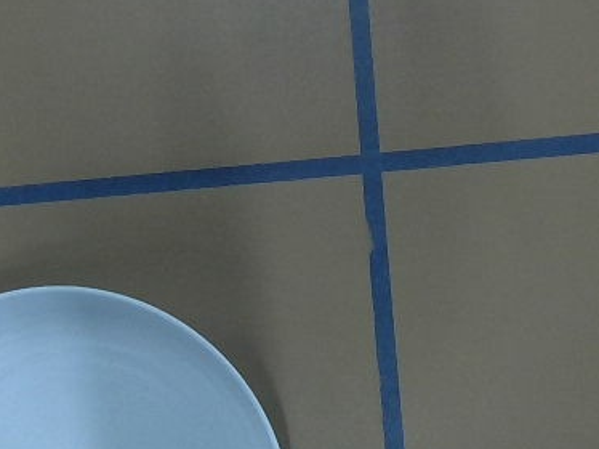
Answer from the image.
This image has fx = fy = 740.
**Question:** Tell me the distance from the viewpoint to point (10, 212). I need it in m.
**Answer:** 0.39 m

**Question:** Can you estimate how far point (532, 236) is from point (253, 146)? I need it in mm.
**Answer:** 150 mm

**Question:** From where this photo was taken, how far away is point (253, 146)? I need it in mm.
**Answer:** 387 mm

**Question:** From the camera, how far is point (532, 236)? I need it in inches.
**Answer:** 15 in

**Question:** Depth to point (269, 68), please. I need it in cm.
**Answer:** 39 cm

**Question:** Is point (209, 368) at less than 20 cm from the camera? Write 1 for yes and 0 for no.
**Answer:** 0

